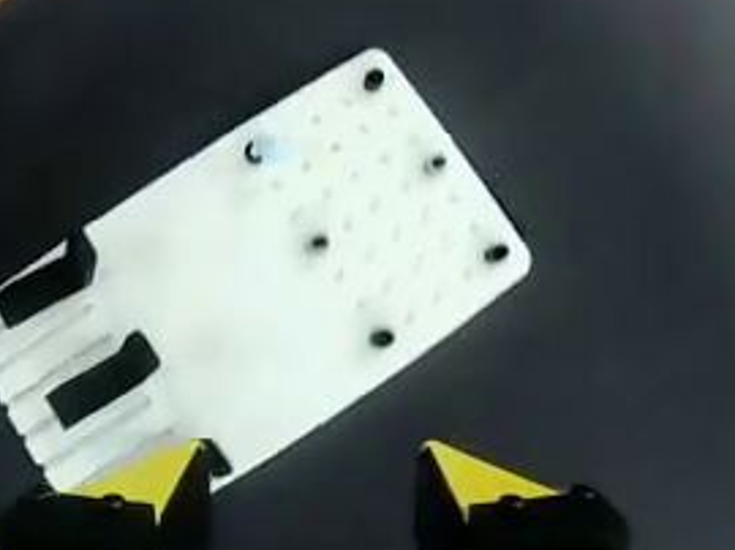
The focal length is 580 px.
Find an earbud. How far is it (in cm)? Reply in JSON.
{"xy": [254, 151], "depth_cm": 30.3}
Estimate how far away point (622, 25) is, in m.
0.364
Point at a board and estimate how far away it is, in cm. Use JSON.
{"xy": [314, 317], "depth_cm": 30.4}
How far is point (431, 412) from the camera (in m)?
0.306
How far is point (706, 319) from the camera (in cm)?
33.3
